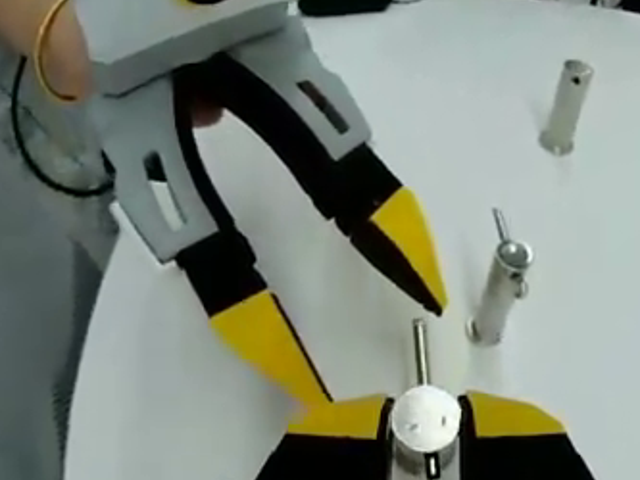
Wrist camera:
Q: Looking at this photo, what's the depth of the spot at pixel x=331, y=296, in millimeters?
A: 200
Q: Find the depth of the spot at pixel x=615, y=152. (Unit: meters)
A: 0.228
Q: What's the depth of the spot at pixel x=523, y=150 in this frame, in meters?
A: 0.241
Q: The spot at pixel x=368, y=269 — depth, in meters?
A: 0.206
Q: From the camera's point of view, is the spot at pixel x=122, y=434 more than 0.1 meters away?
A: Yes.
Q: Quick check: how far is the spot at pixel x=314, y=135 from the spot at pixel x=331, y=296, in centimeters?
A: 8.9
